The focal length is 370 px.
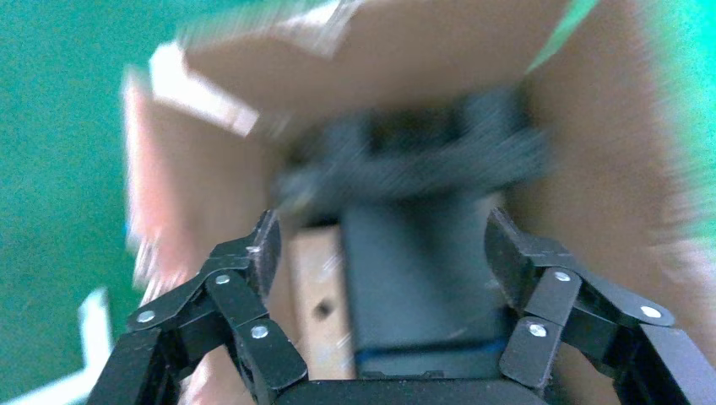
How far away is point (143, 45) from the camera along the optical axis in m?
0.409

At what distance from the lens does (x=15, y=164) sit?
43.6 centimetres

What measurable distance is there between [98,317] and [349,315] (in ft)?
1.004

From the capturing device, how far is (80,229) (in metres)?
0.433

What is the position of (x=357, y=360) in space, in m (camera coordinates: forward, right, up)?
(0.394, -0.001, -0.165)

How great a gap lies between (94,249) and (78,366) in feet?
0.483

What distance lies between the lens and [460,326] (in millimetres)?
381

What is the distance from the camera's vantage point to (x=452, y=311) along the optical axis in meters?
0.381

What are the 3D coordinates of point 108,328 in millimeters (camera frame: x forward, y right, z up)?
(436, -300, -146)

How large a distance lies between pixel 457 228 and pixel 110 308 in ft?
1.359

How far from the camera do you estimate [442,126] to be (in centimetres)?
34.7

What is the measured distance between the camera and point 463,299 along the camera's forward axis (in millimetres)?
380

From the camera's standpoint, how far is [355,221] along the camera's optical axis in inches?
15.25

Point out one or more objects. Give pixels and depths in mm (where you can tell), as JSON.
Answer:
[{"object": "box", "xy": [319, 311], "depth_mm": 394}, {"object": "foam block", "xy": [414, 161]}]

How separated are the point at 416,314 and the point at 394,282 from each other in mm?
41
